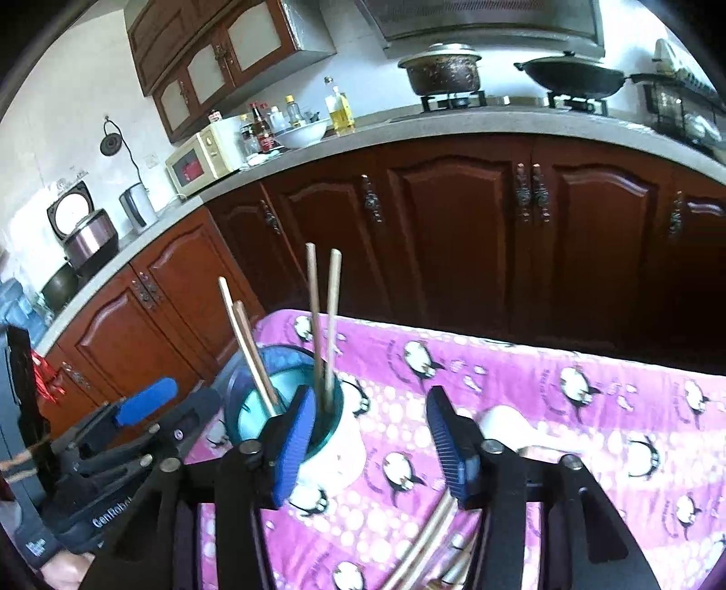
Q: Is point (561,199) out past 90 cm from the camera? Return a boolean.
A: False
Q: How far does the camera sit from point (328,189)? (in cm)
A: 74.5
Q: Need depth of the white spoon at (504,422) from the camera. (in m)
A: 0.264
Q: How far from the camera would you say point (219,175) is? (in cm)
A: 107.9
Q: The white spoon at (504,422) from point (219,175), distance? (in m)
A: 1.435
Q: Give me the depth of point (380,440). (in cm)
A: 31.5
